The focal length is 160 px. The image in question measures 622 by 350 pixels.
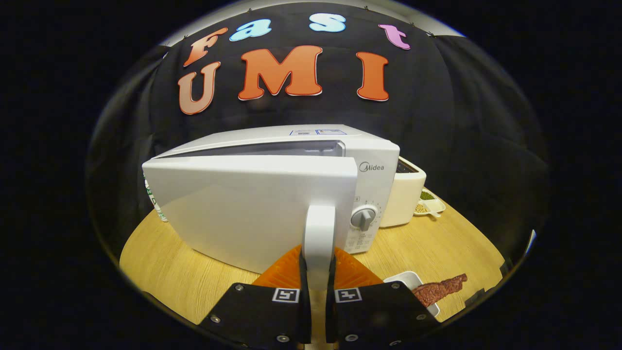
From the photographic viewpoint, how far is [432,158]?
2.325 ft

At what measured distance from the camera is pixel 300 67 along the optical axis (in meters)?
0.475

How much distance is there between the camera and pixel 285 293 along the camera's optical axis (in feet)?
0.207

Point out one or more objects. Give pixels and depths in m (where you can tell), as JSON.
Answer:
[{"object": "microwave", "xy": [311, 160]}, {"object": "white toaster-like appliance", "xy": [402, 197], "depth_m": 0.317}, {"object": "small white tray", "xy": [430, 204], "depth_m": 0.422}, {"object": "grey dial", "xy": [363, 217], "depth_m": 0.215}, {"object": "small white dish", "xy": [410, 280], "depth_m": 0.195}]

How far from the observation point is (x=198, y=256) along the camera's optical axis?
249 millimetres

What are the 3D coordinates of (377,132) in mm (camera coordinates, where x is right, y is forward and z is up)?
(276, 640, 250)

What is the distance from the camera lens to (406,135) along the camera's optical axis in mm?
646

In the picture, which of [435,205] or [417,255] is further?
[435,205]

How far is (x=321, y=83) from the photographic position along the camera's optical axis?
1.712ft

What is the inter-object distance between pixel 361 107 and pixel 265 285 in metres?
0.698

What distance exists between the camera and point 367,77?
0.503 meters

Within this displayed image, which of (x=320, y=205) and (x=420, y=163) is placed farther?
(x=420, y=163)

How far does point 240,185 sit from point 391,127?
0.707 meters

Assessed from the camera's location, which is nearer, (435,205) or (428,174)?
(435,205)

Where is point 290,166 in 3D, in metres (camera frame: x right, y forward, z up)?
(-0.019, 0.120, 0.014)

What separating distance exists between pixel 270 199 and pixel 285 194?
0.016 m

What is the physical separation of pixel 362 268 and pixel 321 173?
0.280 ft

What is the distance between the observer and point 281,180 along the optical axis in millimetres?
121
